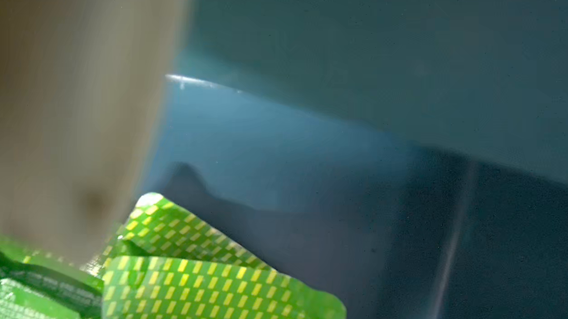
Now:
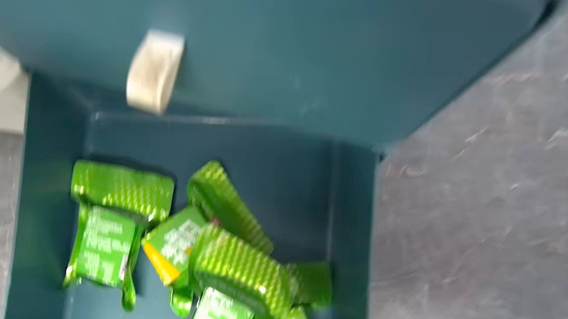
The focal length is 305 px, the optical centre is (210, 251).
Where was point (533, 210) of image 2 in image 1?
out of view
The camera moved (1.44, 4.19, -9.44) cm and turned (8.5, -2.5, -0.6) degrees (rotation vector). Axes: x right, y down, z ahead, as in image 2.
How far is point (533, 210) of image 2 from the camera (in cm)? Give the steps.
Same point in image 1: out of view, so can't triangulate
Estimated depth ~ 19.6 cm
